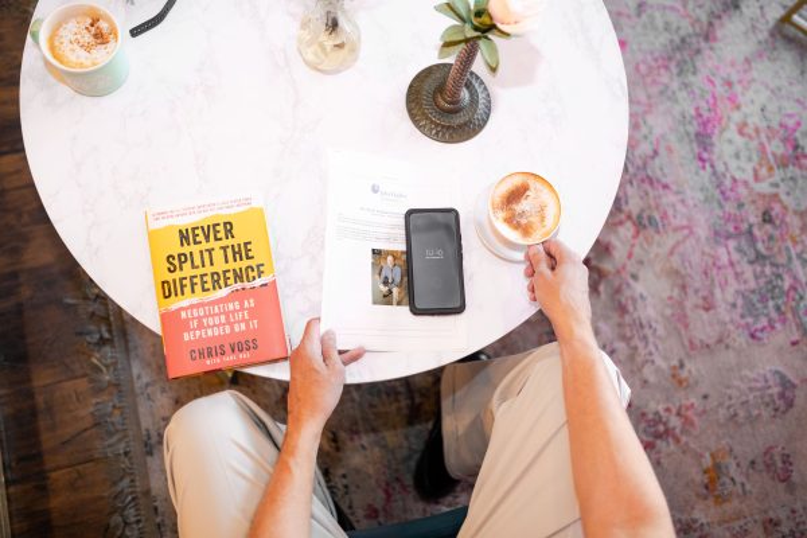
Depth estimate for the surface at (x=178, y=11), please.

approximately 1.36 meters

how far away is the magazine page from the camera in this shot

approximately 1.30 meters

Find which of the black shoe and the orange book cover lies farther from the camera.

the black shoe

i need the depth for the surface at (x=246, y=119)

approximately 1.34 meters

